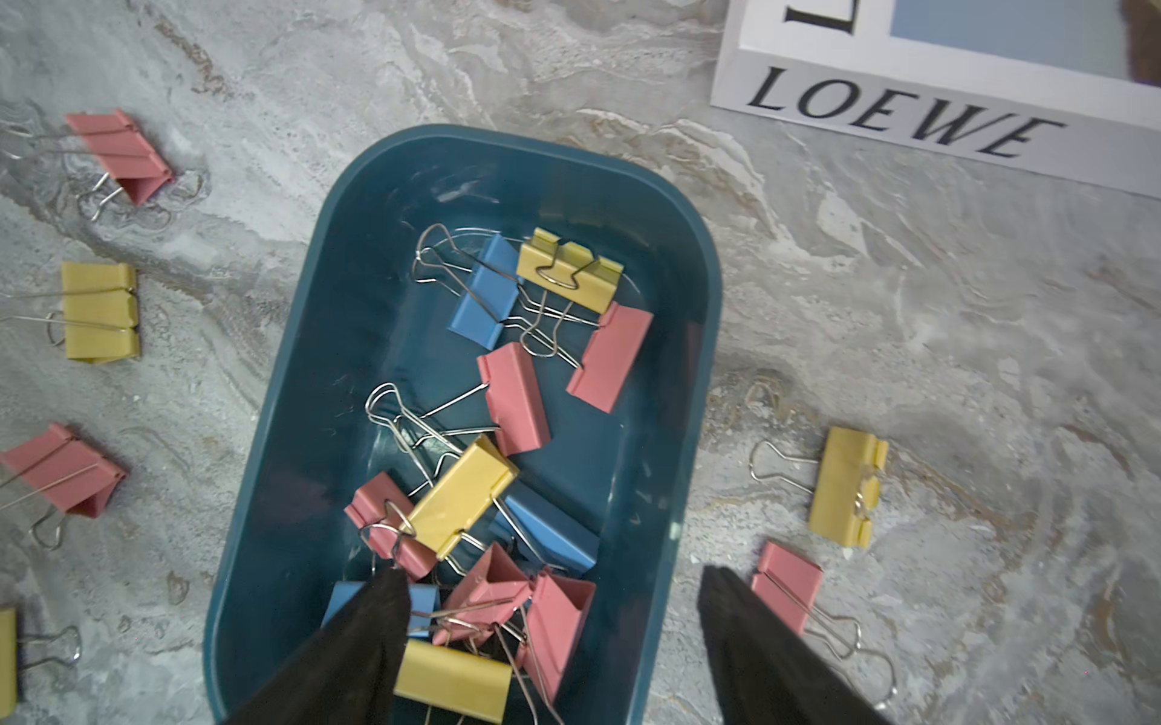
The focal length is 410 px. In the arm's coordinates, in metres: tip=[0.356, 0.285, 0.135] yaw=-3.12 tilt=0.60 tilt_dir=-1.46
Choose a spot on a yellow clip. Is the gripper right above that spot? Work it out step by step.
Yellow clip: pixel (582, 278)
Spot straight below the gripper: (573, 495)
Offset right in the image ≈ 0.005 m
Offset up in the image ≈ 0.101 m
Image right, in the arm's axes = (cos(yaw), sin(yaw)) = (cos(-3.12), sin(-3.12)) = (-1.000, -0.022)
Image up, in the arm's axes = (-sin(yaw), cos(yaw)) = (0.022, -1.000)
Move = offset right · image right + offset up · image up = 0.005 · (-1.000, -0.022) + 0.101 · (0.022, -1.000) = (-0.003, -0.101) m
Goal = tip + move = (0.356, 0.285) + (-0.003, -0.101) = (0.353, 0.184) m
Distance to move = √((-0.003)² + (-0.101)²) = 0.101 m
Lined up (within 0.02 m)? 0.101 ≥ 0.02, so no
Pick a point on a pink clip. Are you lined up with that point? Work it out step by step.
Pink clip: pixel (610, 353)
Spot straight below the gripper: (573, 495)
Offset right in the image ≈ 0.018 m
Offset up in the image ≈ 0.067 m
Image right, in the arm's axes = (cos(yaw), sin(yaw)) = (cos(-3.12), sin(-3.12)) = (-1.000, -0.022)
Image up, in the arm's axes = (-sin(yaw), cos(yaw)) = (0.022, -1.000)
Move = offset right · image right + offset up · image up = 0.018 · (-1.000, -0.022) + 0.067 · (0.022, -1.000) = (-0.017, -0.067) m
Goal = tip + move = (0.356, 0.285) + (-0.017, -0.067) = (0.339, 0.218) m
Distance to move = √((-0.017)² + (-0.067)²) = 0.069 m
Lined up (within 0.02 m)? 0.069 ≥ 0.02, so no
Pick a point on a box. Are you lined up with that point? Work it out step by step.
Box: pixel (1022, 84)
Spot straight below the gripper: (573, 495)
Offset right in the image ≈ 0.203 m
Offset up in the image ≈ 0.177 m
Image right, in the arm's axes = (cos(yaw), sin(yaw)) = (cos(-3.12), sin(-3.12)) = (-1.000, -0.022)
Image up, in the arm's axes = (-sin(yaw), cos(yaw)) = (0.022, -1.000)
Move = offset right · image right + offset up · image up = 0.203 · (-1.000, -0.022) + 0.177 · (0.022, -1.000) = (-0.199, -0.181) m
Goal = tip + move = (0.356, 0.285) + (-0.199, -0.181) = (0.157, 0.104) m
Distance to move = √((-0.199)² + (-0.181)²) = 0.269 m
Lined up (within 0.02 m)? 0.269 ≥ 0.02, so no
